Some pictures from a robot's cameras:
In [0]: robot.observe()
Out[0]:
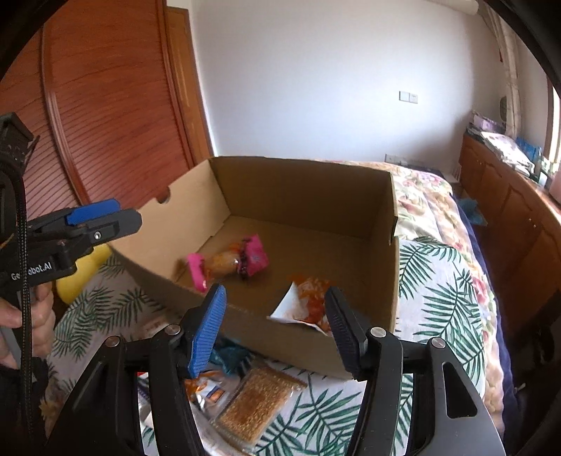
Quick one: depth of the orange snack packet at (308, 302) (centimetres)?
24.2 cm
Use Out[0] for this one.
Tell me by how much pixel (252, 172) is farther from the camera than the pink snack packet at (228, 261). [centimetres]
5.2 cm
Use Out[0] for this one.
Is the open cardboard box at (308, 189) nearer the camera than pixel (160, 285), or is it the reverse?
pixel (160, 285)
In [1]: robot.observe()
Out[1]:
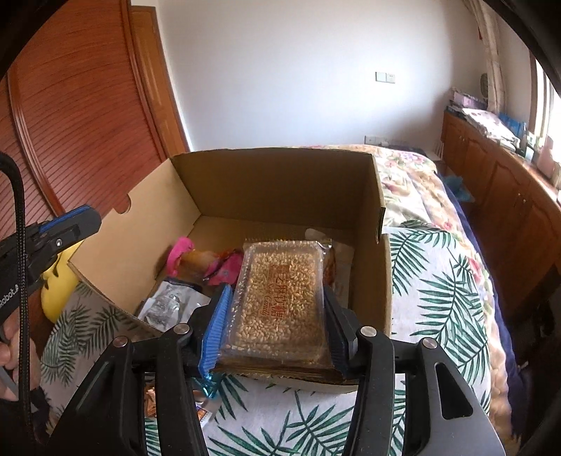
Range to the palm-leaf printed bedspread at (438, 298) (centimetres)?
20.2 cm
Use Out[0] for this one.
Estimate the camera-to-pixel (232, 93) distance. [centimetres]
174.9 cm
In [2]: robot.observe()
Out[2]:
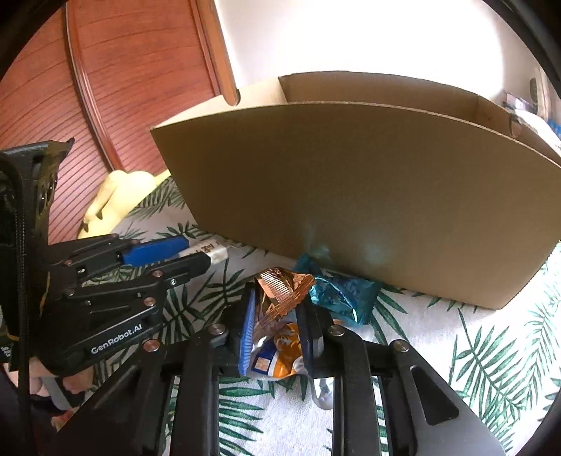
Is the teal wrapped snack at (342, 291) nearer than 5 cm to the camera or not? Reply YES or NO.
NO
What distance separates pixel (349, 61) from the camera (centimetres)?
127.7 cm
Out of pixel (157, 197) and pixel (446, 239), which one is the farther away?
pixel (157, 197)
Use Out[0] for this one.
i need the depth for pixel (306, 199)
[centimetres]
33.3 cm
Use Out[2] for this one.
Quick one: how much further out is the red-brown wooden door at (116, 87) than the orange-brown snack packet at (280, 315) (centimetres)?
40.2 cm
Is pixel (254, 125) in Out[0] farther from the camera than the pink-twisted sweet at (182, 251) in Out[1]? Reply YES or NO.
YES
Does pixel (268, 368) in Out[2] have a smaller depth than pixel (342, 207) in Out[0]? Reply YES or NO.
YES
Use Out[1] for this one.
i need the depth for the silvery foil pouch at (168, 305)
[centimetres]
23.0 cm
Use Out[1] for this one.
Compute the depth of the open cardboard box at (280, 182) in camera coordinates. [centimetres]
28.6 cm
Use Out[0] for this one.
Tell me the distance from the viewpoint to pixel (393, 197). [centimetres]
20.5 cm
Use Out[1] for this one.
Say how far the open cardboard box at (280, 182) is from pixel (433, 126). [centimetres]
199.6 cm
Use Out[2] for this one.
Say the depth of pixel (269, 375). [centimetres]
10.2 cm
